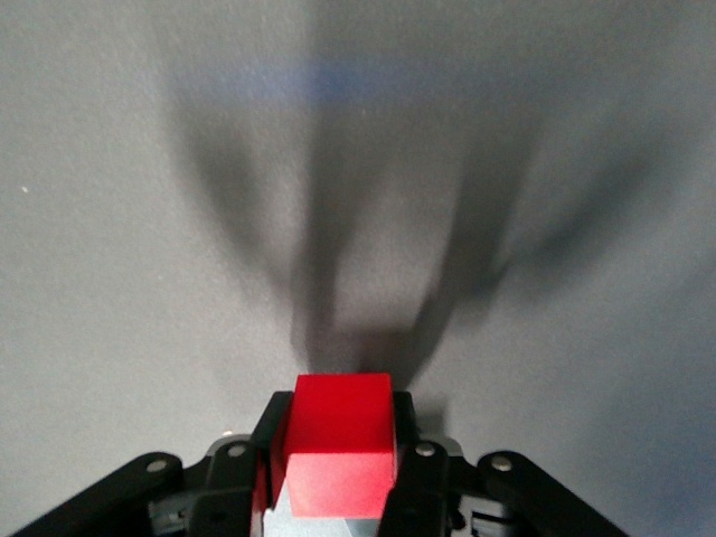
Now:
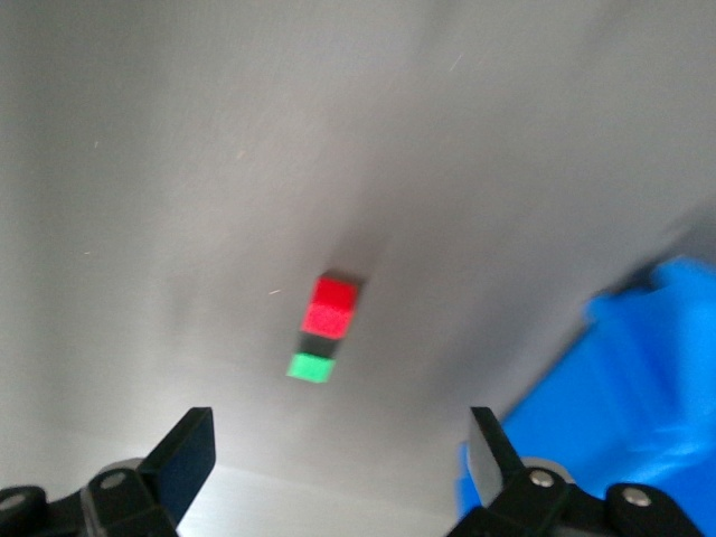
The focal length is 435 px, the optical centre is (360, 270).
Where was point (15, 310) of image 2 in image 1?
out of view
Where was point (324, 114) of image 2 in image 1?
out of view
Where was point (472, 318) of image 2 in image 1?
[683, 396]
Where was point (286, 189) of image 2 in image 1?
[139, 209]
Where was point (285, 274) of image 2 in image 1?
[235, 395]
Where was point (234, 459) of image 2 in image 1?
out of view
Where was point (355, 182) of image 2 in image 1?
[305, 138]
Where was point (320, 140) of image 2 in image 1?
[150, 26]
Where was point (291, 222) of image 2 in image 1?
[191, 286]
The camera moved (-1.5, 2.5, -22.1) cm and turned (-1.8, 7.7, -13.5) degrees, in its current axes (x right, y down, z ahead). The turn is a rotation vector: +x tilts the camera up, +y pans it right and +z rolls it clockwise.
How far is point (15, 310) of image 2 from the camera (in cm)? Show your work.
Same point in image 1: out of view, so can't triangulate
Depth by eye: about 42.6 cm
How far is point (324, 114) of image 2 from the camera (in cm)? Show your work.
Same point in image 1: out of view, so can't triangulate
Depth by eye: about 29.5 cm
